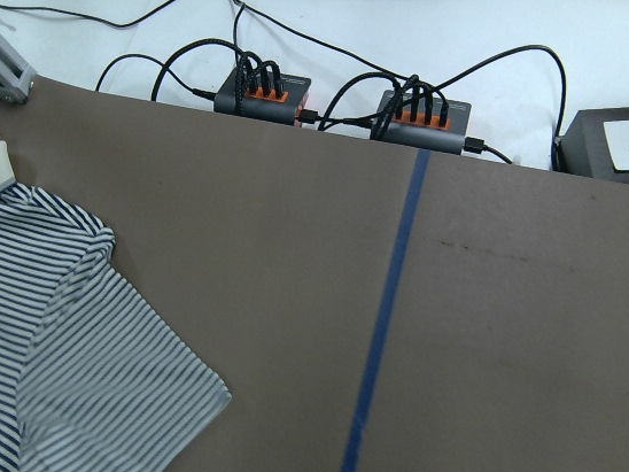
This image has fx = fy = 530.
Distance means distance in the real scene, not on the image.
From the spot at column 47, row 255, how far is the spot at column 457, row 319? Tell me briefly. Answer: Roughly 13.4 inches in a straight line.
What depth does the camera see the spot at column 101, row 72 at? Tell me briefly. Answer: Somewhere near 25.7 inches.
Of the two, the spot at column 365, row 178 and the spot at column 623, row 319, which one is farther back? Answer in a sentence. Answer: It would be the spot at column 365, row 178.
